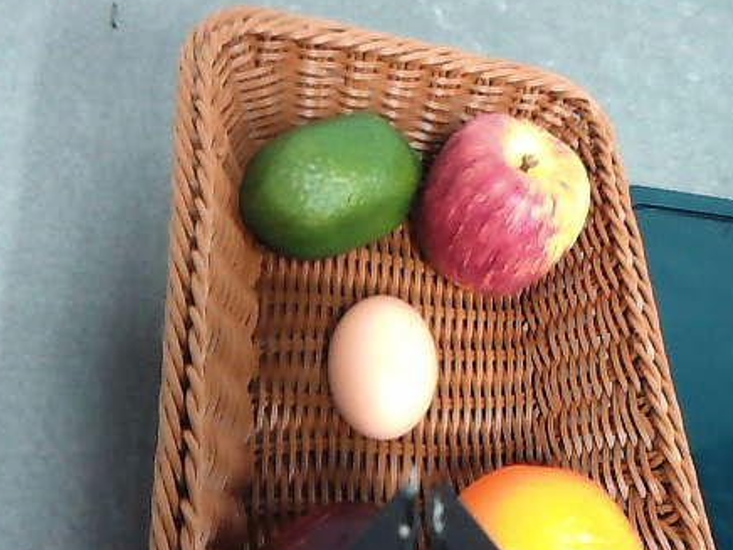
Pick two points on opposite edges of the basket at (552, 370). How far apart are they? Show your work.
Actual span ≈ 19.8 cm
Edges: (163, 364), (666, 364)
Span in pixels = 666 − 163 = 503 px
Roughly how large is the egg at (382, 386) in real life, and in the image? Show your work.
Actual span ≈ 5.8 cm
Edges: (382, 296), (382, 439)
Span in pixels = 439 − 296 = 143 px
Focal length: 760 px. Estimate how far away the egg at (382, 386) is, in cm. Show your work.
Distance from the camera = focal length × actual span / span in pixels = 760 × 5.8 / 143 = 30.8 cm
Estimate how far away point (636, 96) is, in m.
0.486
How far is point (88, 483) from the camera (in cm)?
28.3
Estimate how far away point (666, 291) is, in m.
0.418
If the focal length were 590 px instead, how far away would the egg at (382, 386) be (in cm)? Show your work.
Distance from the camera = focal length × actual span / span in pixels = 590 × 5.8 / 143 = 23.9 cm
